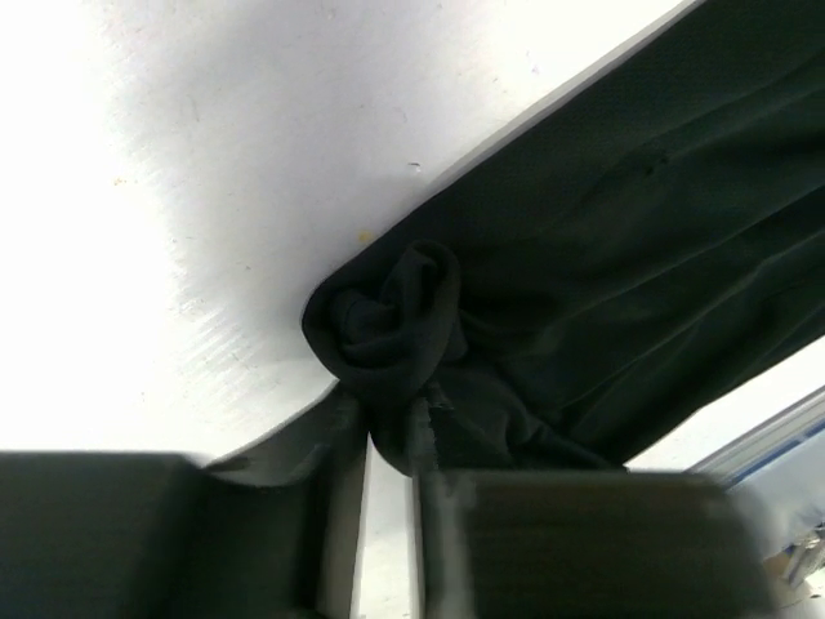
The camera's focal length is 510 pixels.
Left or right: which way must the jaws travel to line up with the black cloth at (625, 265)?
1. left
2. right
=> 2. right
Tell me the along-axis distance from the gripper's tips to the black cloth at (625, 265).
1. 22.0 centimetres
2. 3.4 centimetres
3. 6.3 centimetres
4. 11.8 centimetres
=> 2. 3.4 centimetres
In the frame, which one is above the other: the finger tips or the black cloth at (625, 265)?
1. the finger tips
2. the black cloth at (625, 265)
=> 2. the black cloth at (625, 265)
